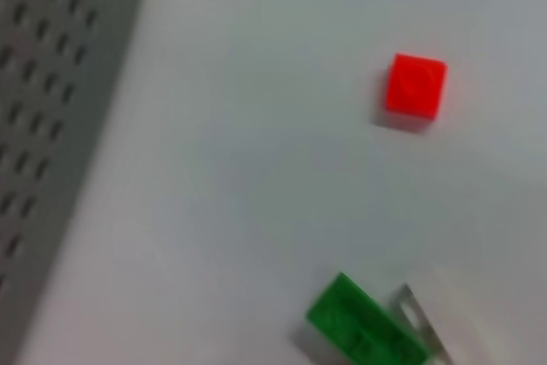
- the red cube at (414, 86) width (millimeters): 15
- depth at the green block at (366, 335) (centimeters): 19.6
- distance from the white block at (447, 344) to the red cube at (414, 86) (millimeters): 71
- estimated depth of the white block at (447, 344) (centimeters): 19.0
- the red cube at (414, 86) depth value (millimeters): 209
